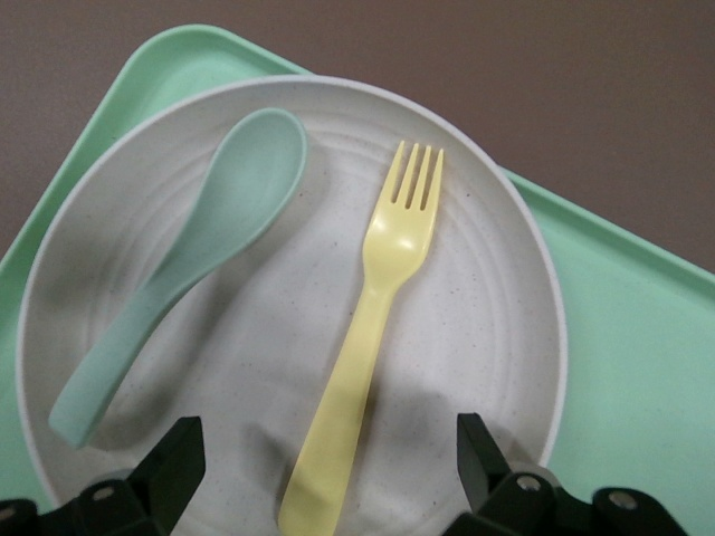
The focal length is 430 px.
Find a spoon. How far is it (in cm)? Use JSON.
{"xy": [257, 166], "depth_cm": 16.9}
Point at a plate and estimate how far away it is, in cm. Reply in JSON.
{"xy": [241, 356], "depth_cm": 17.3}
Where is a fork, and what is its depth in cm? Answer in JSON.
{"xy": [398, 237], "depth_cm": 16.5}
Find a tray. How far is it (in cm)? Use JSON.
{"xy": [639, 421], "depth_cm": 16.5}
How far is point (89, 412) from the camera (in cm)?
15.0
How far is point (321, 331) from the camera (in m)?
0.171
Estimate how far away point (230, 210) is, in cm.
16.8
